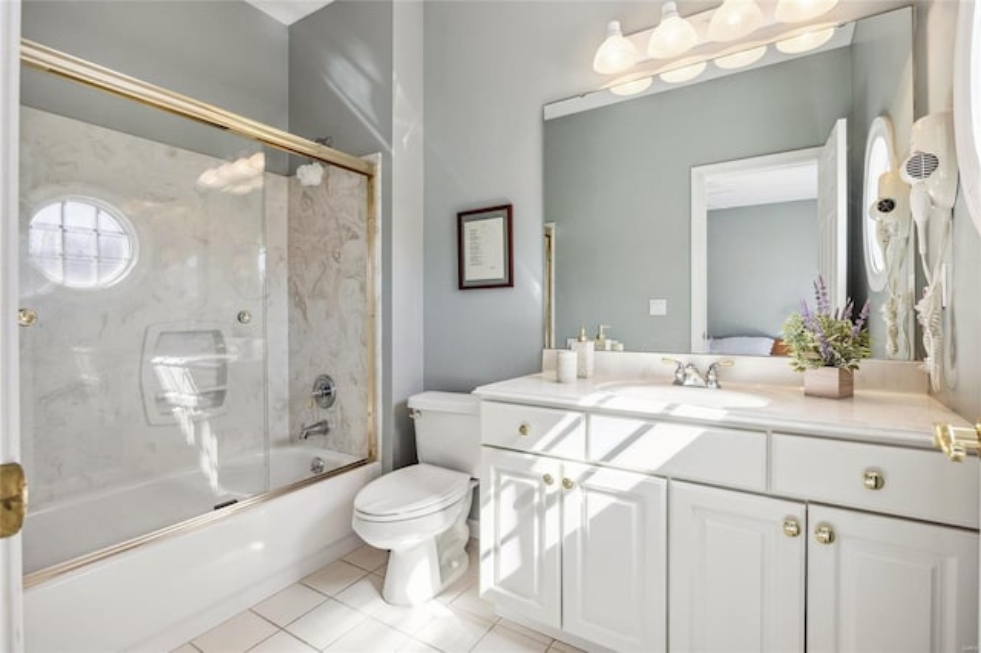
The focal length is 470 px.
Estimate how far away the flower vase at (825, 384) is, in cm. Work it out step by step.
Endpoints: (802, 382), (854, 382)
Actual size: about 15.4 cm
Size in the image = 854 - 802 = 52 px
Depth = focal length * actual size / size in the image = 470 * 15.4 / 52 = 139.2 cm
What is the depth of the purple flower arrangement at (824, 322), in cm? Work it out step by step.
Endpoints: (817, 275), (817, 368)
Actual size: about 28.6 cm
Size in the image = 368 - 275 = 93 px
Depth = focal length * actual size / size in the image = 470 * 28.6 / 93 = 144.5 cm
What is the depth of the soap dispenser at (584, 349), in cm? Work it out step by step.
Endpoints: (584, 327), (584, 378)
Actual size: about 21.0 cm
Size in the image = 378 - 327 = 51 px
Depth = focal length * actual size / size in the image = 470 * 21.0 / 51 = 193.5 cm
